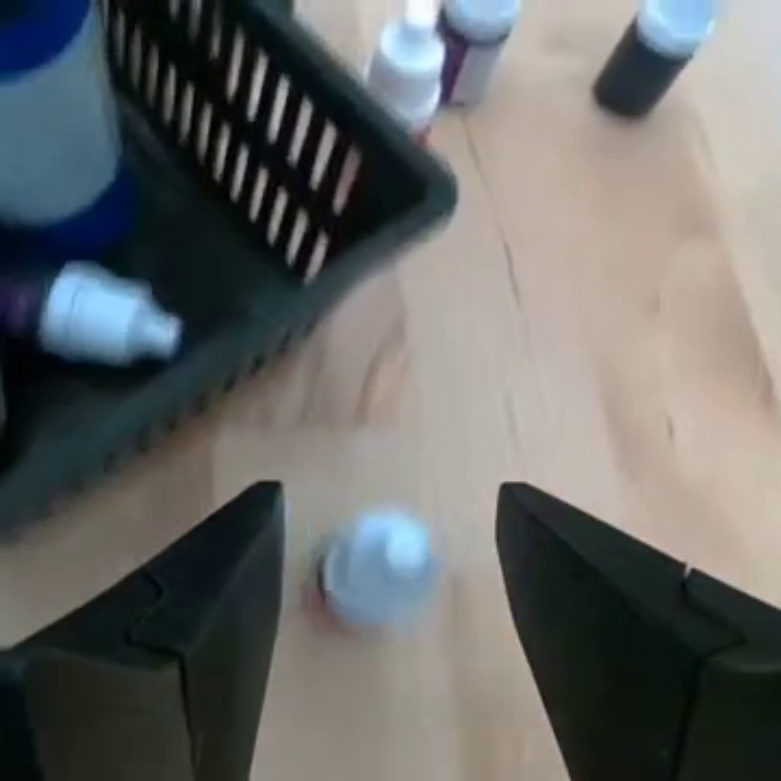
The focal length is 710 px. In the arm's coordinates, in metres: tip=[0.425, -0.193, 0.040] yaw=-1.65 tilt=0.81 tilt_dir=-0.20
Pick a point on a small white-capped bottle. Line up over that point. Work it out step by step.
Small white-capped bottle: pixel (374, 573)
Going straight down, the gripper lands at: (373, 548)
Offset right in the picture ~ 0.000 m
Offset up in the picture ~ -0.004 m
Picture right, in the arm's axes = (cos(yaw), sin(yaw)) = (cos(-1.65), sin(-1.65)) = (-0.079, -0.997)
Picture up, in the arm's axes = (-sin(yaw), cos(yaw)) = (0.997, -0.079)
Move = offset right * picture right + offset up * picture up = 0.000 * (-0.079, -0.997) + (-0.004) * (0.997, -0.079) = (-0.004, 0.000) m
Goal = tip + move = (0.425, -0.193) + (-0.004, 0.000) = (0.421, -0.193) m
Length of the move = sqrt((-0.004)**2 + 0.000**2) = 0.004 m
Lined up before moving (within 0.02 m)? 0.004 < 0.02, so yes
